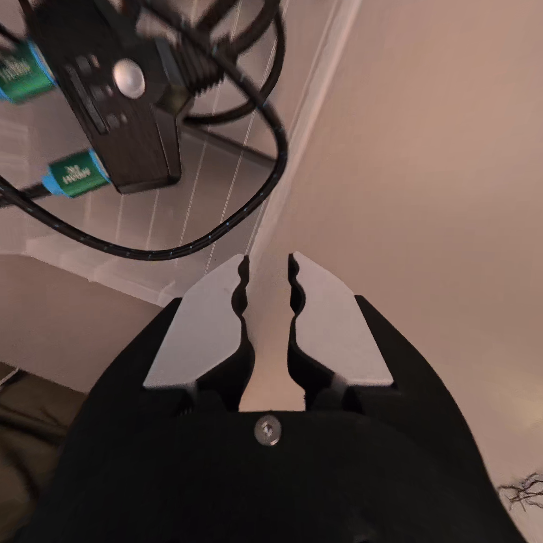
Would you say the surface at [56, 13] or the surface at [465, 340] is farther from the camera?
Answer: The surface at [465, 340].
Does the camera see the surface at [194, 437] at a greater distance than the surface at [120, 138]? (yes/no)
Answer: No.
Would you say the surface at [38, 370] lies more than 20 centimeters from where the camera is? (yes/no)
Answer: Yes.
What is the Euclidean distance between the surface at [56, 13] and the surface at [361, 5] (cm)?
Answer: 19.8 centimeters.
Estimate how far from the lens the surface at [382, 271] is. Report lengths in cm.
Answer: 23.4 centimeters.
